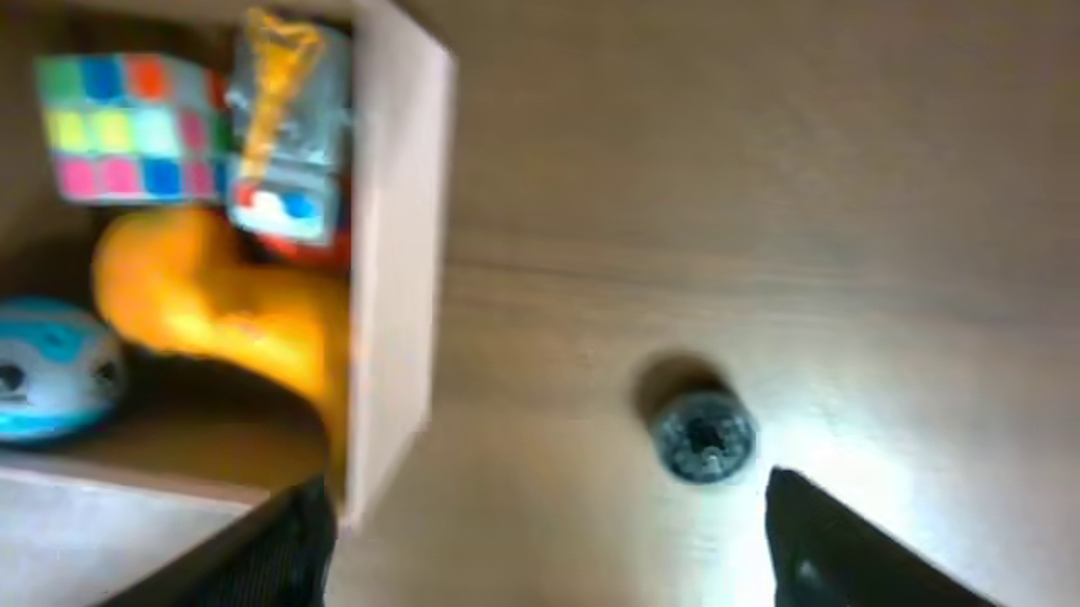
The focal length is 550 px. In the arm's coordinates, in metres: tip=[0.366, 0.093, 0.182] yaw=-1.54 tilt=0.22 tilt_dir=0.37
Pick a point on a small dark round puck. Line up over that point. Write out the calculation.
Small dark round puck: pixel (702, 427)
Where the gripper would land: (565, 287)
Gap right in the picture ≈ 0.070 m
Gap up in the picture ≈ -0.065 m
Picture right, in the arm's axes = (cos(yaw), sin(yaw)) = (cos(-1.54), sin(-1.54)) = (0.031, -1.000)
Picture up, in the arm's axes = (-sin(yaw), cos(yaw)) = (1.000, 0.031)
Move = gap right × picture right + gap up × picture up = 0.070 × (0.031, -1.000) + (-0.065) × (1.000, 0.031) = (-0.063, -0.072) m
Target = tip + move = (0.366, 0.093) + (-0.063, -0.072) = (0.303, 0.021) m
Length of the move = √((-0.063)² + (-0.072)²) = 0.096 m
Lined up to begin with (within 0.02 m)? 0.096 ≥ 0.02, so no
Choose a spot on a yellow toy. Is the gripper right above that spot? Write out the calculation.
Yellow toy: pixel (196, 304)
Where the gripper would land: (565, 287)
Gap right in the picture ≈ -0.156 m
Gap up in the picture ≈ 0.002 m
Picture right, in the arm's axes = (cos(yaw), sin(yaw)) = (cos(-1.54), sin(-1.54)) = (0.031, -1.000)
Picture up, in the arm's axes = (-sin(yaw), cos(yaw)) = (1.000, 0.031)
Move = gap right × picture right + gap up × picture up = -0.156 × (0.031, -1.000) + 0.002 × (1.000, 0.031) = (-0.003, 0.156) m
Target = tip + move = (0.366, 0.093) + (-0.003, 0.156) = (0.363, 0.249) m
Length of the move = √((-0.003)² + 0.156²) = 0.156 m
Lined up (within 0.02 m)? 0.156 ≥ 0.02, so no
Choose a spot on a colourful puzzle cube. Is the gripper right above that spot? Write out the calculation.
Colourful puzzle cube: pixel (132, 107)
Where the gripper would land: (565, 287)
Gap right in the picture ≈ -0.172 m
Gap up in the picture ≈ 0.083 m
Picture right, in the arm's axes = (cos(yaw), sin(yaw)) = (cos(-1.54), sin(-1.54)) = (0.031, -1.000)
Picture up, in the arm's axes = (-sin(yaw), cos(yaw)) = (1.000, 0.031)
Move = gap right × picture right + gap up × picture up = -0.172 × (0.031, -1.000) + 0.083 × (1.000, 0.031) = (0.078, 0.175) m
Target = tip + move = (0.366, 0.093) + (0.078, 0.175) = (0.444, 0.268) m
Length of the move = √(0.078² + 0.175²) = 0.192 m
Lined up (within 0.02 m)? 0.192 ≥ 0.02, so no
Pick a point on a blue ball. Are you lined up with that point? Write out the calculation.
Blue ball: pixel (61, 354)
Where the gripper would land: (565, 287)
Gap right in the picture ≈ -0.204 m
Gap up in the picture ≈ -0.016 m
Picture right, in the arm's axes = (cos(yaw), sin(yaw)) = (cos(-1.54), sin(-1.54)) = (0.031, -1.000)
Picture up, in the arm's axes = (-sin(yaw), cos(yaw)) = (1.000, 0.031)
Move = gap right × picture right + gap up × picture up = -0.204 × (0.031, -1.000) + (-0.016) × (1.000, 0.031) = (-0.022, 0.204) m
Target = tip + move = (0.366, 0.093) + (-0.022, 0.204) = (0.344, 0.297) m
Length of the move = √((-0.022)² + 0.204²) = 0.205 m
Lined up (within 0.02 m)? 0.205 ≥ 0.02, so no
